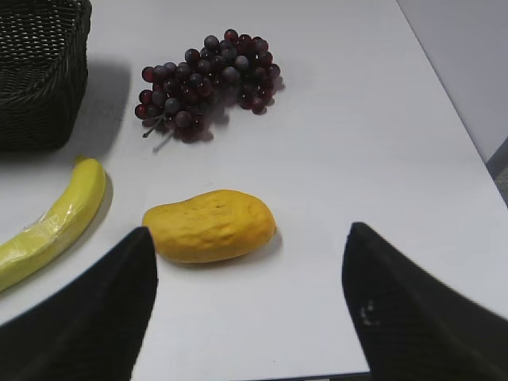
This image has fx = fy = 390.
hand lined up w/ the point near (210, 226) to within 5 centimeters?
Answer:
no
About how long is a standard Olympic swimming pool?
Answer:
50 metres
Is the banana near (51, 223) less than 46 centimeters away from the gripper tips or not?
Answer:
yes
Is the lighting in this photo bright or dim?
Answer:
Fairly bright and even
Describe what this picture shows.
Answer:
A gripper's two dark, blurry fingers reach over a white table holding a bunch of dark grapes, two yellow fruit-like objects and part of a dark woven basket.
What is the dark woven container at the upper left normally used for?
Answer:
It is normally used for holding or carrying things.
